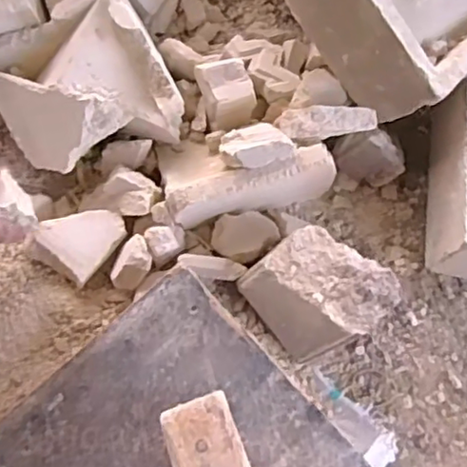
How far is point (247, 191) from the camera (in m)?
0.632
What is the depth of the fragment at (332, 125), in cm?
65.3
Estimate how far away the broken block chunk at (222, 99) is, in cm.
70.0
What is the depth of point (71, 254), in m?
0.616
